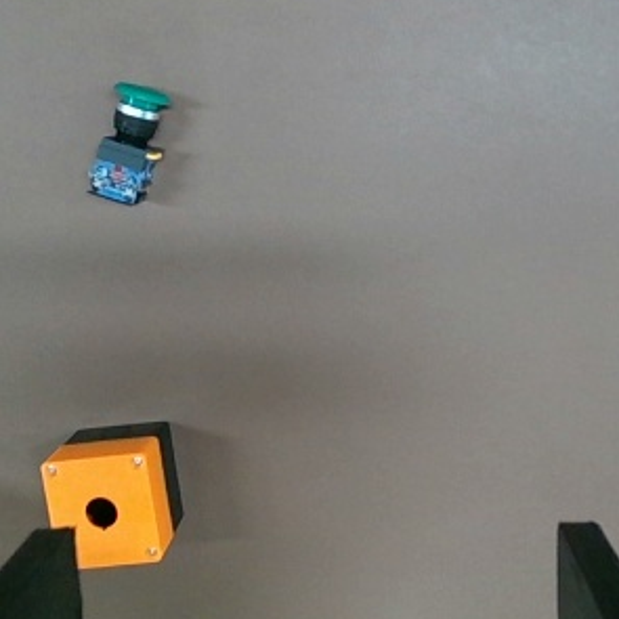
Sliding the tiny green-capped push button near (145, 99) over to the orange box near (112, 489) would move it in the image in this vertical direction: down.
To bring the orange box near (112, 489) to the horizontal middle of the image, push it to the right.
